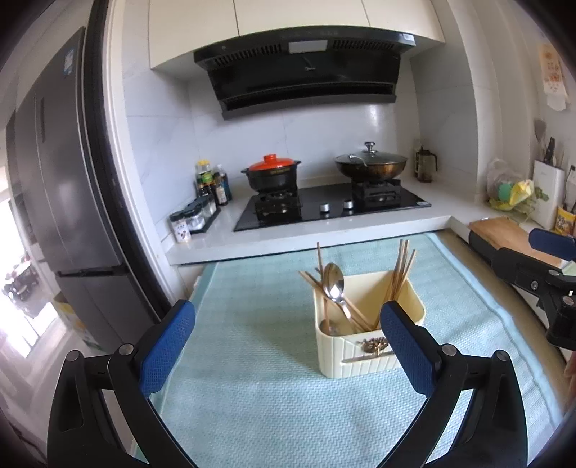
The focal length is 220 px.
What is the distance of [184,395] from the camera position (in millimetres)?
307

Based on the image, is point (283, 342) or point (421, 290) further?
point (421, 290)

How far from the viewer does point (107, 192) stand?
0.545 m

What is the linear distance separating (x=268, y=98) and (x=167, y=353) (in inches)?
43.40

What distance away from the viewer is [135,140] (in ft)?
1.867

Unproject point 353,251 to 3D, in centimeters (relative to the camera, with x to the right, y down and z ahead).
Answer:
(20.3, 4.0, 64.9)

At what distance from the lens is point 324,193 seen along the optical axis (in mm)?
1019

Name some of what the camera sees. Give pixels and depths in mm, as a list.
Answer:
- pale blue mat (252, 396): 309 mm
- cream utensil holder (363, 356): 286 mm

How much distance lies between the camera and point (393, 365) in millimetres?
299

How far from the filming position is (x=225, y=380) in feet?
1.116

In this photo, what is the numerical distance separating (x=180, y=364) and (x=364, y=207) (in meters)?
0.769

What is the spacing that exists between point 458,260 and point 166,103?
1251 millimetres

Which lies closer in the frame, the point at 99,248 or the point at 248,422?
the point at 248,422

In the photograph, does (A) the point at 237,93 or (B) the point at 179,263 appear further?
(A) the point at 237,93

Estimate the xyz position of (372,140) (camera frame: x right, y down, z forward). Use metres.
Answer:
(0.472, -0.540, 1.075)

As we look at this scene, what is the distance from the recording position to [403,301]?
1.053 ft

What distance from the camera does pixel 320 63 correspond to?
2.469 ft

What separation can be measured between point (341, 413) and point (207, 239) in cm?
68.4
